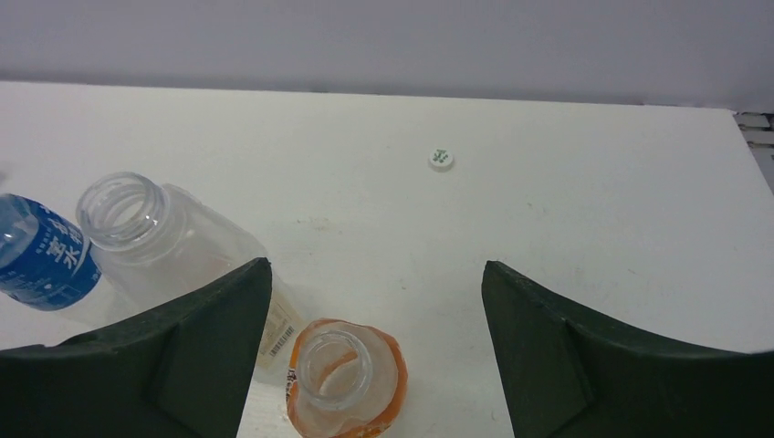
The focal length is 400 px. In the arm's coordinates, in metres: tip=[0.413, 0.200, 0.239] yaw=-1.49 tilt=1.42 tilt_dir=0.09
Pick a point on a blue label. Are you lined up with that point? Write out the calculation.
Blue label: pixel (52, 274)
Spot straight below the gripper: (389, 378)
Gap right in the image ≈ -0.227 m
Gap up in the image ≈ 0.044 m
Image right, in the arm's axes = (cos(yaw), sin(yaw)) = (cos(-1.49), sin(-1.49)) = (0.081, -0.997)
Image up, in the arm's axes = (-sin(yaw), cos(yaw)) = (0.997, 0.081)
Move = gap right × image right + gap up × image up = -0.227 × (0.081, -0.997) + 0.044 × (0.997, 0.081) = (0.025, 0.230) m
New position = tip + move = (0.413, 0.200) + (0.025, 0.230) = (0.438, 0.430) m
Distance to move = √(0.025² + 0.230²) = 0.231 m
Lined up (within 0.02 m)? 0.231 ≥ 0.02, so no
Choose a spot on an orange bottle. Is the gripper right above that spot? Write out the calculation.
Orange bottle: pixel (348, 374)
Spot straight below the gripper: (389, 378)
Gap right in the image ≈ -0.016 m
Gap up in the image ≈ -0.028 m
Image right, in the arm's axes = (cos(yaw), sin(yaw)) = (cos(-1.49), sin(-1.49)) = (0.081, -0.997)
Image up, in the arm's axes = (-sin(yaw), cos(yaw)) = (0.997, 0.081)
Move = gap right × image right + gap up × image up = -0.016 × (0.081, -0.997) + (-0.028) × (0.997, 0.081) = (-0.029, 0.014) m
New position = tip + move = (0.413, 0.200) + (-0.029, 0.014) = (0.384, 0.214) m
Distance to move = √((-0.029)² + 0.014²) = 0.032 m
Lined up (within 0.02 m)? 0.032 ≥ 0.02, so no
